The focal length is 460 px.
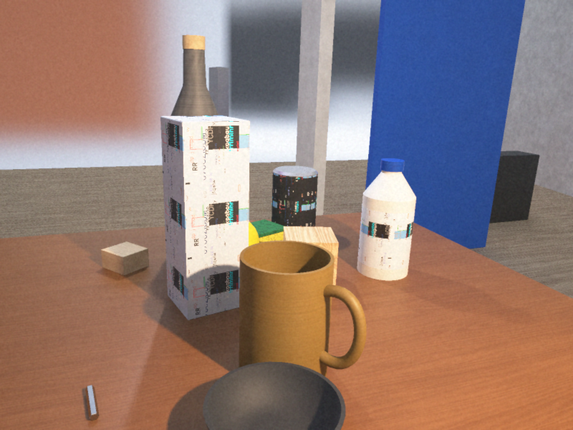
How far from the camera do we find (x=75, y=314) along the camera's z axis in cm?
49.3

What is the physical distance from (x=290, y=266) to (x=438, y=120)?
2130mm

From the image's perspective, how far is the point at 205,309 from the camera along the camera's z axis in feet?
1.627

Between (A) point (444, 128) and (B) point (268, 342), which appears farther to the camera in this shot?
(A) point (444, 128)

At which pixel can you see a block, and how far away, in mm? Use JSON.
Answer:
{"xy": [124, 258], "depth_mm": 589}

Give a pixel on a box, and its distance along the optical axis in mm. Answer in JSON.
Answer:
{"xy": [205, 210], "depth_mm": 466}

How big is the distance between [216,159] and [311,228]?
0.193 metres

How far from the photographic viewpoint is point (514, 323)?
50.6 cm

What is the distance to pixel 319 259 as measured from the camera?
1.346 ft

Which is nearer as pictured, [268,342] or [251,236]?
[268,342]

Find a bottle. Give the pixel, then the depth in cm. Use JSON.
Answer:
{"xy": [387, 224], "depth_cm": 58.6}

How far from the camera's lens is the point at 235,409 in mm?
343

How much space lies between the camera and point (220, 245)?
0.486 m

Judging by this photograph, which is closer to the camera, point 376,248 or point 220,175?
point 220,175

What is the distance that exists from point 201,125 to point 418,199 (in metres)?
2.137

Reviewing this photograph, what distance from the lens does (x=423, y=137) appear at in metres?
2.338

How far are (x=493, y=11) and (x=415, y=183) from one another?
3.028 feet

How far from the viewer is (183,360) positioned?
0.418 meters

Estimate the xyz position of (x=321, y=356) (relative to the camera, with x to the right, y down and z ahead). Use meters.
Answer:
(0.029, 0.117, 0.382)

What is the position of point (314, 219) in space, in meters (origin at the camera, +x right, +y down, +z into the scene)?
(0.047, 0.008, 0.763)
